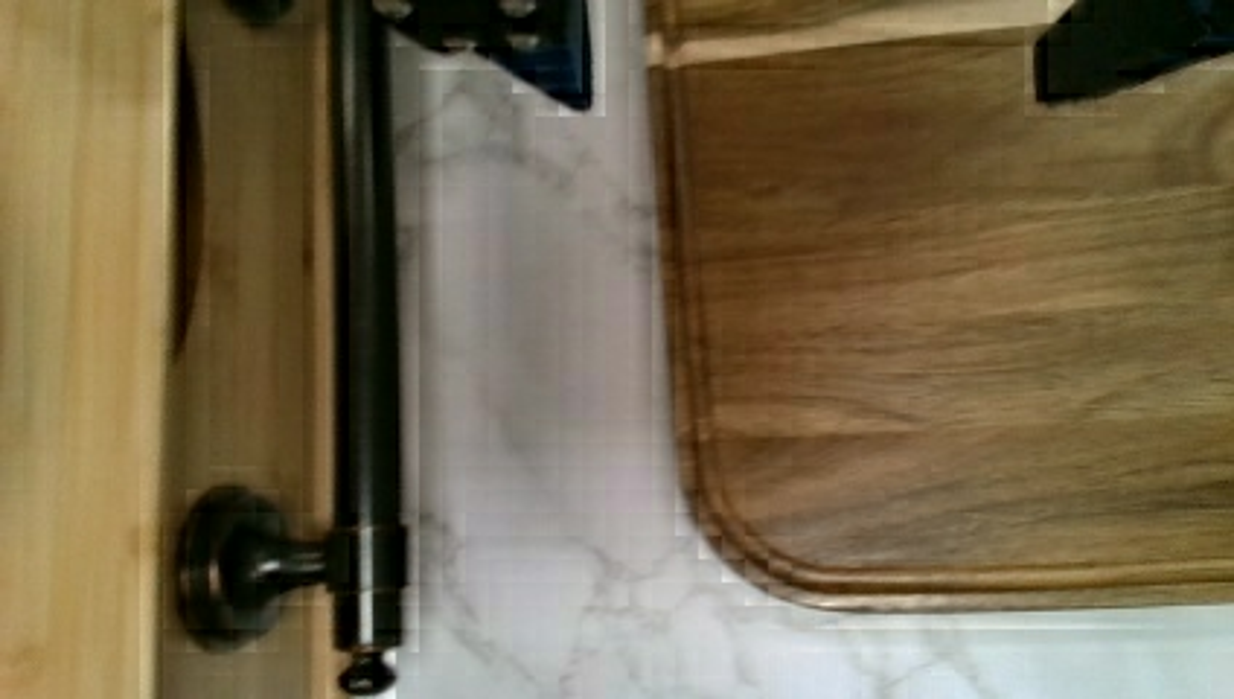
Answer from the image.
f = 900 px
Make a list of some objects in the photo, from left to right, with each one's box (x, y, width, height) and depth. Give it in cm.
- black metal bar holder: [175, 0, 416, 696], 26.6 cm
- wooden cutting board: [649, 0, 585, 612], 33.6 cm

